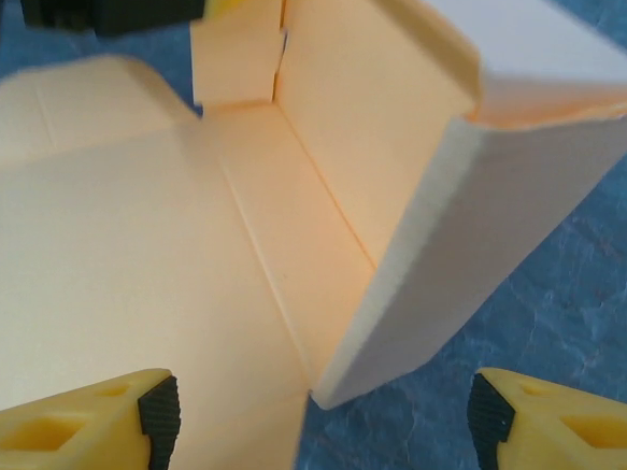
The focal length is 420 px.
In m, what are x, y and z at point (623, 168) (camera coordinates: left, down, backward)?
(-0.179, -0.039, -0.237)

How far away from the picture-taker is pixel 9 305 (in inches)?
6.12

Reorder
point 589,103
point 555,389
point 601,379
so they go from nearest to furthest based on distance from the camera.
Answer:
point 589,103 → point 555,389 → point 601,379

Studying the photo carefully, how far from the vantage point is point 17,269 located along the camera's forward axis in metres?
0.160

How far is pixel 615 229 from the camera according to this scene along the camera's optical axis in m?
0.222

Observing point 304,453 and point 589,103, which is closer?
point 589,103

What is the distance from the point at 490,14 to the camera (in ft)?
0.212

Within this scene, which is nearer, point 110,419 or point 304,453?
point 110,419

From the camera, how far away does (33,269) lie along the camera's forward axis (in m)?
0.160

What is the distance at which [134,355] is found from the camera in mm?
147

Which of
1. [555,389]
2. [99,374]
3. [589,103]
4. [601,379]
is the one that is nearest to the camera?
[589,103]

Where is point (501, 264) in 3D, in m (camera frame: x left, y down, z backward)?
(-0.040, 0.006, -0.088)

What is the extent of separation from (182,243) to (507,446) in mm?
131

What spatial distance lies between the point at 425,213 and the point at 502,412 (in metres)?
0.043

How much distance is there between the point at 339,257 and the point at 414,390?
0.253 feet

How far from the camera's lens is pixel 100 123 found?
0.193m

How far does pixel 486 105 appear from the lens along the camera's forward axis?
0.165 ft

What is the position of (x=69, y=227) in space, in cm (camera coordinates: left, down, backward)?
(9.7, -0.3, -16.8)

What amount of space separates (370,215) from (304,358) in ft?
0.190

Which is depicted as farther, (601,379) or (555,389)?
(601,379)

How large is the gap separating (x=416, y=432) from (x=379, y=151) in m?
0.126

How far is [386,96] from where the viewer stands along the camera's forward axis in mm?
137
